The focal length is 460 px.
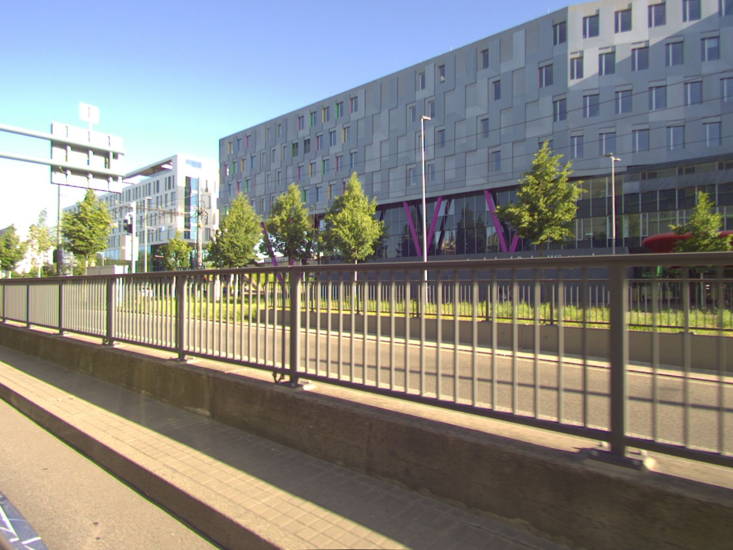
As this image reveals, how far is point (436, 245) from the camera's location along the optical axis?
55918 millimetres

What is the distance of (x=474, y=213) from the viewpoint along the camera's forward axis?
5203 centimetres

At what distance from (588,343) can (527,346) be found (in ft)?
4.23

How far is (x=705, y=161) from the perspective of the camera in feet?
125

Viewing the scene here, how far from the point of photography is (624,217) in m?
42.5

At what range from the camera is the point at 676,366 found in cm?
850

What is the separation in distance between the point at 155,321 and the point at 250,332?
8926mm

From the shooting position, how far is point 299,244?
5303 cm

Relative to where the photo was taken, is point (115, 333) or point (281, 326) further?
point (281, 326)

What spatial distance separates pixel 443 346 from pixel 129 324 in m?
7.05

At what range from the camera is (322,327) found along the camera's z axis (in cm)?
1467

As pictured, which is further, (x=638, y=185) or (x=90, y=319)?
(x=638, y=185)

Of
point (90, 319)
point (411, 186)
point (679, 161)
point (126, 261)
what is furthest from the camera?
point (411, 186)

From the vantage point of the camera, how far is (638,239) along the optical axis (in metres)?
41.5

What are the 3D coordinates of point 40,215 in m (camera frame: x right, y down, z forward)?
(-24.87, -4.39, 34.30)

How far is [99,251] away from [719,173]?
4634cm

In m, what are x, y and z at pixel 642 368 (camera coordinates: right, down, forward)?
(5.02, 1.66, 8.44)

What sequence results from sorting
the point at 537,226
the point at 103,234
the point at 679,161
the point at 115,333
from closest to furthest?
the point at 115,333 → the point at 103,234 → the point at 537,226 → the point at 679,161

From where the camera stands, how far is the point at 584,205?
44.4 meters

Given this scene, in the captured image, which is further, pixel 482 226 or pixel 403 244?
pixel 403 244

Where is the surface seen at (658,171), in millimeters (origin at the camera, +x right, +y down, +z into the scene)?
(25551, -8778, 40532)

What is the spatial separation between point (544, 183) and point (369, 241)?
57.5 ft

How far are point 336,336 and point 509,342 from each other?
15.4ft
